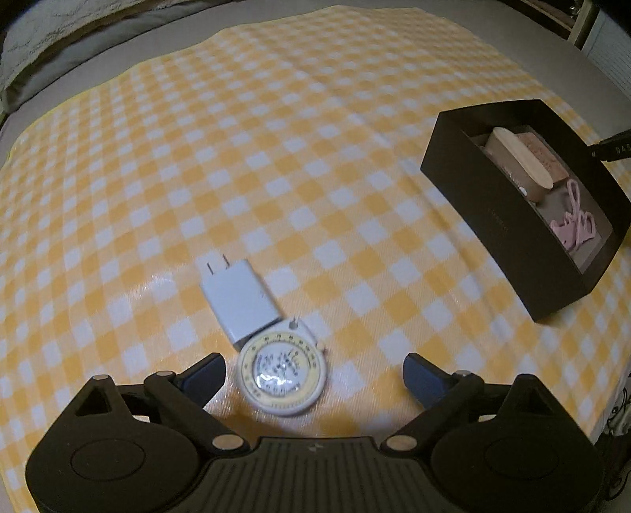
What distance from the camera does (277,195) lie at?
233 mm

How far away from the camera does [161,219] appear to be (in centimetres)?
22.0

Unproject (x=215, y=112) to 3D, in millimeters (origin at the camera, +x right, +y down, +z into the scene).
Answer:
(-114, -200, 283)

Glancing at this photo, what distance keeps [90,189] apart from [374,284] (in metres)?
0.296

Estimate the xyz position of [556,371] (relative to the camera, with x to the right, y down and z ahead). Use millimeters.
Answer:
(198, 69, 172)

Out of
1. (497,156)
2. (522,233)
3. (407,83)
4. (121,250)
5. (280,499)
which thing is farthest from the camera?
(407,83)

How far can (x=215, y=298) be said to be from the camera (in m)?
0.172

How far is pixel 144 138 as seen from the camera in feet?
0.866

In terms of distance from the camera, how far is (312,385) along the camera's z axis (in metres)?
0.157

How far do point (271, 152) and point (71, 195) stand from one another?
22.6 cm

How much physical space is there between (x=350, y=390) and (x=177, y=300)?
0.132 metres

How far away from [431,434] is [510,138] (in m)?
0.307

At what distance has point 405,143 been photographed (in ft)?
0.847

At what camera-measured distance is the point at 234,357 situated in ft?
0.581

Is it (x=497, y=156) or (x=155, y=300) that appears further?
(x=497, y=156)

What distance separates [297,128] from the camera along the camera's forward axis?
26.8 centimetres

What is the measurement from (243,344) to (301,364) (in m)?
0.036

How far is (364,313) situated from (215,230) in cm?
12.9

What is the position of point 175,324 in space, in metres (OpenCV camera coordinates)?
(-0.094, 0.026, 0.183)

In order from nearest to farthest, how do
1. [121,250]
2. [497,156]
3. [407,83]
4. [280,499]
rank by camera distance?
[280,499]
[121,250]
[497,156]
[407,83]

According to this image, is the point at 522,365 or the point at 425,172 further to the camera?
the point at 425,172

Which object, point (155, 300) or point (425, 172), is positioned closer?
point (155, 300)

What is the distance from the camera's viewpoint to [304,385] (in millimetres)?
157
